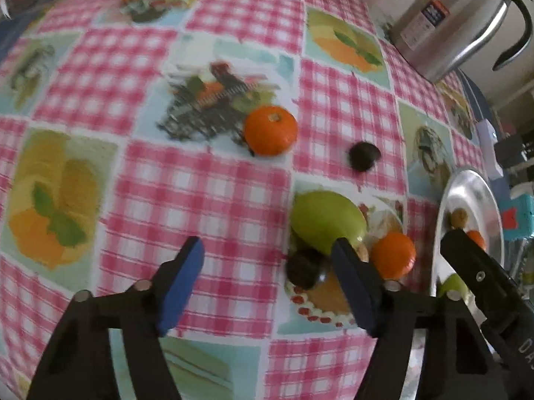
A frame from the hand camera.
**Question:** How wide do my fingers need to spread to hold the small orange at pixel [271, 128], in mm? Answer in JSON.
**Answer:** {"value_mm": 36}

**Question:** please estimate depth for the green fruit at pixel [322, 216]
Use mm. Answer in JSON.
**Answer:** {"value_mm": 130}

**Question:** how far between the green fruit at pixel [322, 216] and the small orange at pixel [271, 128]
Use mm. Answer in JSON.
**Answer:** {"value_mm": 63}

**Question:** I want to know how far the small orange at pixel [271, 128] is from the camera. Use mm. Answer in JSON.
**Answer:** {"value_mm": 142}

